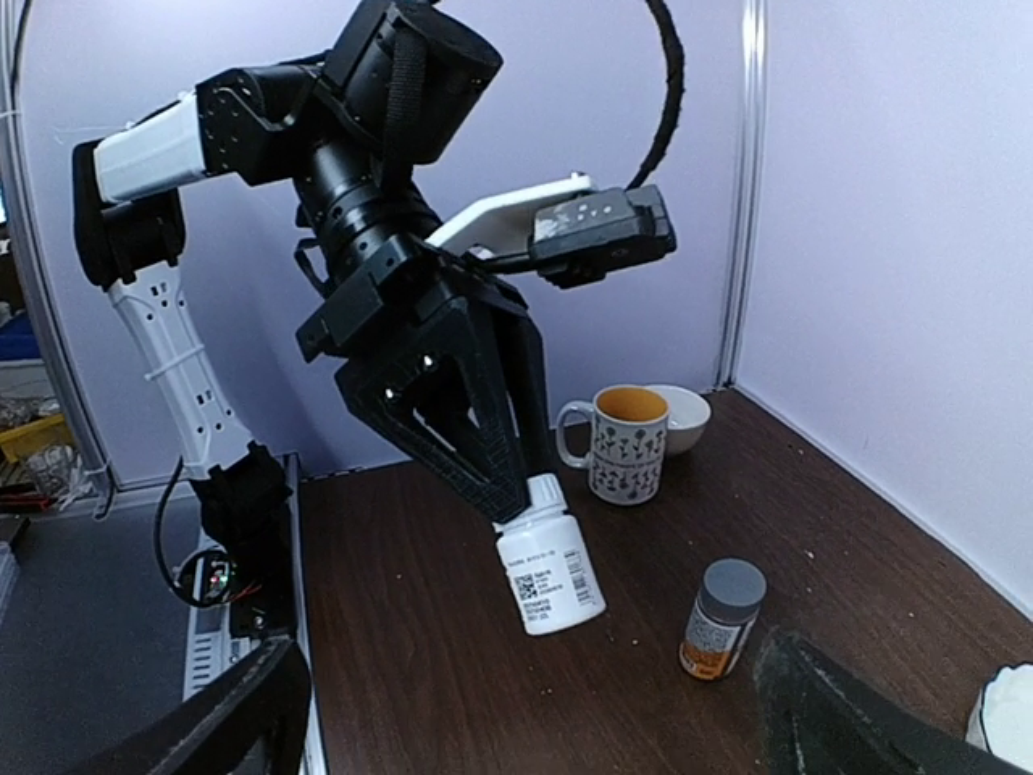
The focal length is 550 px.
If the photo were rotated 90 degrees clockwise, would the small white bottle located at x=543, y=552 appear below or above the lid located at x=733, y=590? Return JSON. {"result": "above"}
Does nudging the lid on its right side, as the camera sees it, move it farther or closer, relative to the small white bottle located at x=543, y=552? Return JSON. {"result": "closer"}
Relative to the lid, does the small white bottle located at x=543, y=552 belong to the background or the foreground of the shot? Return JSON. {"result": "the foreground"}
